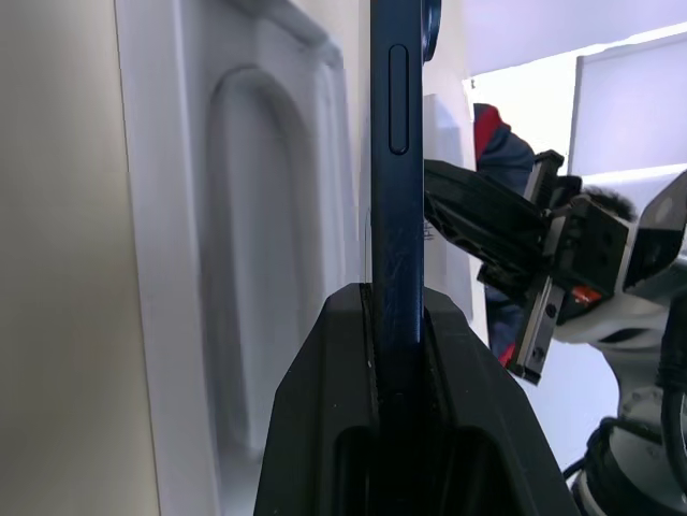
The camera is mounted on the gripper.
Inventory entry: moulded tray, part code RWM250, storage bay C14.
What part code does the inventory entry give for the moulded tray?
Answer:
RWM250
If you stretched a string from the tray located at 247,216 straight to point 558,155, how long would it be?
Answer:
Around 16.6 centimeters, point to point.
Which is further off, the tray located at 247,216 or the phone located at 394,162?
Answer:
The tray, by depth.
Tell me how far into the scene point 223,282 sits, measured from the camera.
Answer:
Approximately 12.9 centimeters.
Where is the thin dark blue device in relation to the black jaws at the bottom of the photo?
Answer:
Between the black jaws
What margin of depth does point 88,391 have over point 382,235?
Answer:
Roughly 2.1 centimeters.
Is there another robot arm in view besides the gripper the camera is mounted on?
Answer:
Yes, another robot arm is visible on the right.
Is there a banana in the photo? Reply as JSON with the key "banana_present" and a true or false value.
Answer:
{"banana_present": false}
